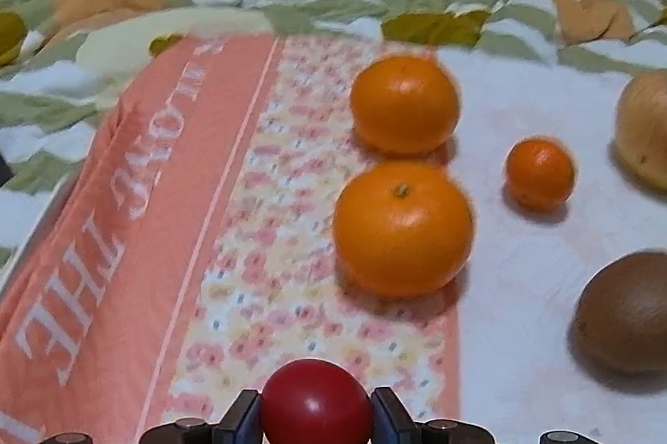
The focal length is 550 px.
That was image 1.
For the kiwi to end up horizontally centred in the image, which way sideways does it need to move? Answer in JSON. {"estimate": "left"}
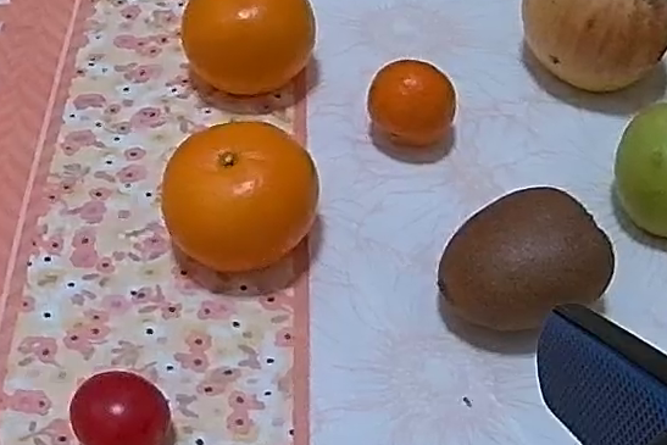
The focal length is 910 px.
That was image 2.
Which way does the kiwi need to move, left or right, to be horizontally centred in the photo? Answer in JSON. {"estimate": "left"}
